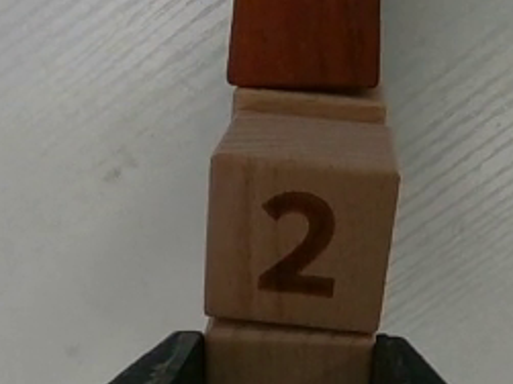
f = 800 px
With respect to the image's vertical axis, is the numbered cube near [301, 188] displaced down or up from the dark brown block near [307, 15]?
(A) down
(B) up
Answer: (A) down
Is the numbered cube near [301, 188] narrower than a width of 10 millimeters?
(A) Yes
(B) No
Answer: (B) No
